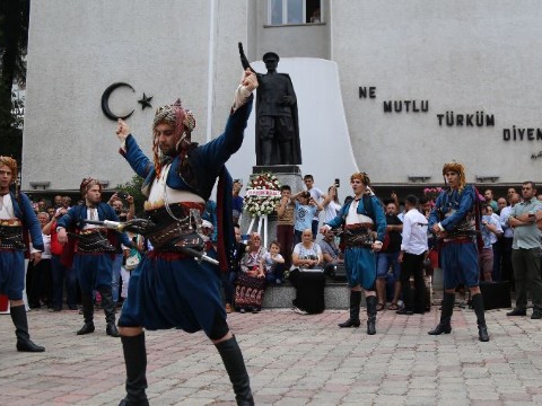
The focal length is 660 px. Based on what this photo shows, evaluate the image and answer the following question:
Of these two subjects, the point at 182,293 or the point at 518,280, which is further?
the point at 518,280

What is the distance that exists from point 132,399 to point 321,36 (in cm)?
1995

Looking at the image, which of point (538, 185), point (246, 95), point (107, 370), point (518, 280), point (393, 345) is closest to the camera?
point (246, 95)

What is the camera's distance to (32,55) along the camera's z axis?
75.9 ft

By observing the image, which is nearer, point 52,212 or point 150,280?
point 150,280

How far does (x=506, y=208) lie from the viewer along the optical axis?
13.4 m

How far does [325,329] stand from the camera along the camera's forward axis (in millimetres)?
8981

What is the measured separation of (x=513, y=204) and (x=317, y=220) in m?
4.06

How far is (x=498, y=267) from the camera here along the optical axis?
13432 millimetres

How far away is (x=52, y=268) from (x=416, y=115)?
1246 centimetres

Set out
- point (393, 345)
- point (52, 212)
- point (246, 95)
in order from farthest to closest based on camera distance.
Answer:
point (52, 212) > point (393, 345) > point (246, 95)

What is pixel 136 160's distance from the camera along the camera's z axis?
4963 mm

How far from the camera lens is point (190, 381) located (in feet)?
18.2

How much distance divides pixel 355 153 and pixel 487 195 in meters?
8.51

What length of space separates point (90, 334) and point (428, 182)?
14.2 m

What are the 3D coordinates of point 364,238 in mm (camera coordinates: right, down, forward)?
(1267, 483, 8910)

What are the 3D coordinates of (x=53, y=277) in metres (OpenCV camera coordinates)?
(-4.27, 1.48, 13.08)

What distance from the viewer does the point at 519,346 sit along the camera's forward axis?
7111mm

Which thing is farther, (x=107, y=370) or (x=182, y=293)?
(x=107, y=370)

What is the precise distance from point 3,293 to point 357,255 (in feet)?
14.5

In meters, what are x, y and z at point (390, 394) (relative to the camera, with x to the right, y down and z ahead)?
(0.89, 1.43, 4.89)

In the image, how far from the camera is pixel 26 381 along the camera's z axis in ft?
18.5

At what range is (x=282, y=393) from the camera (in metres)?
5.04
